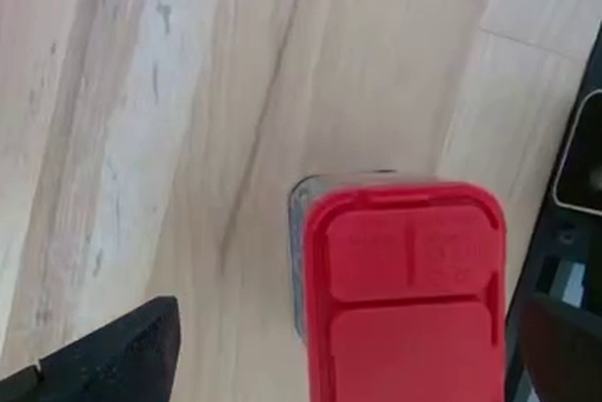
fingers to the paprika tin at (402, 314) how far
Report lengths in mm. ~22 millimeters
